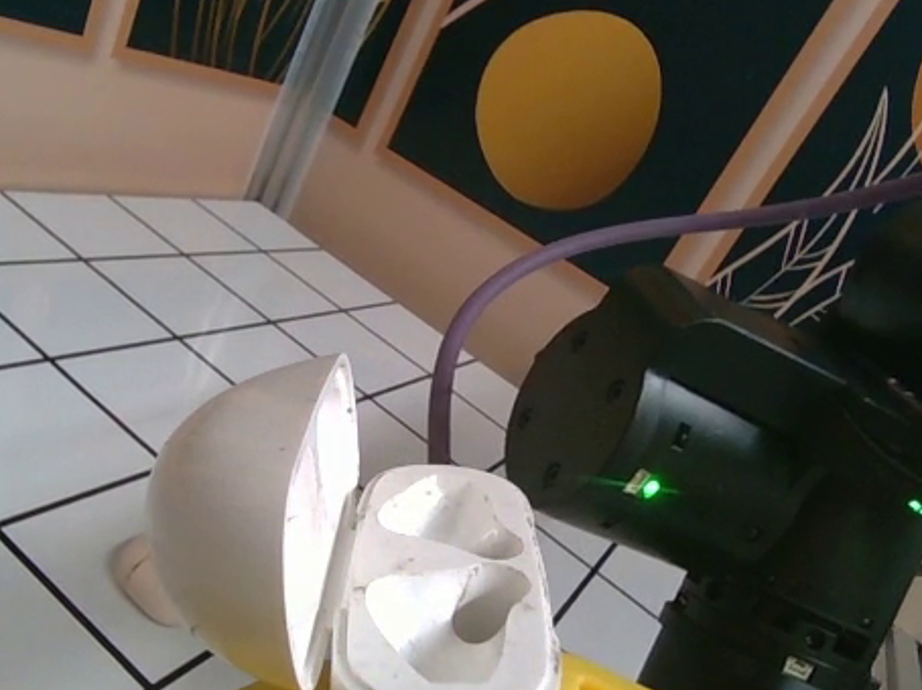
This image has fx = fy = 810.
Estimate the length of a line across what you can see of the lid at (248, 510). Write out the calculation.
Actual size ≈ 2.9 cm
Edges: (224, 657), (272, 373)
Apparent size = √((272 − 224)² + (657 − 373)²) = 288 px
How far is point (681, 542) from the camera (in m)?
0.203
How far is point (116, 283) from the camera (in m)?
0.560
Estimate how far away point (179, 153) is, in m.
0.777
